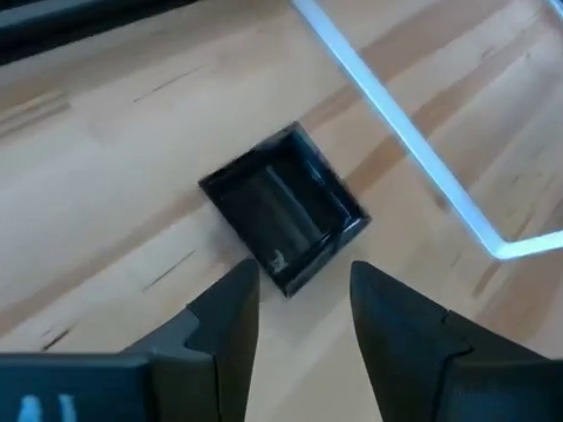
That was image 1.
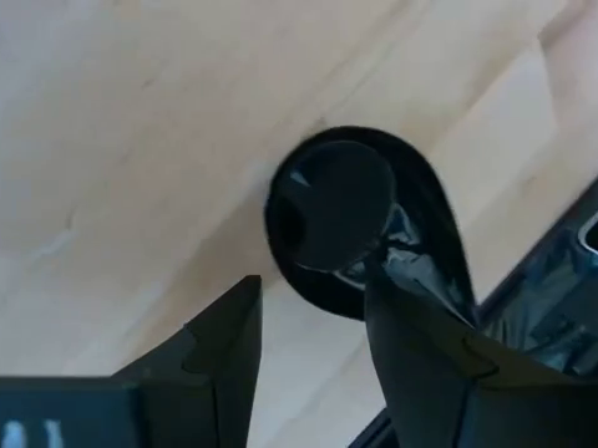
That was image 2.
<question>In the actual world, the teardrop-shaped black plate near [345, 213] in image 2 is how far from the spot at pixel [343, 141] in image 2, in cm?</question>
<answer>1.8 cm</answer>
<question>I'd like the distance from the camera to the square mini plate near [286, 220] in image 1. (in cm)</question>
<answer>18.2 cm</answer>
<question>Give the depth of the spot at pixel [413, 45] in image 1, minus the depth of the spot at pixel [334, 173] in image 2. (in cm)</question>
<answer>17.9 cm</answer>
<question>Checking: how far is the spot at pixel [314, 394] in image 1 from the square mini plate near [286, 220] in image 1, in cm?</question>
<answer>7.8 cm</answer>
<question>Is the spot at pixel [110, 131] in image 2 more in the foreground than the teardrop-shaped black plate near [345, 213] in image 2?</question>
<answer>yep</answer>
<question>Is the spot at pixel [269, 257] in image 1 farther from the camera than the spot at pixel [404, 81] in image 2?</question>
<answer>yep</answer>
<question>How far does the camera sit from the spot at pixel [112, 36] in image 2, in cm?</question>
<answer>6.3 cm</answer>
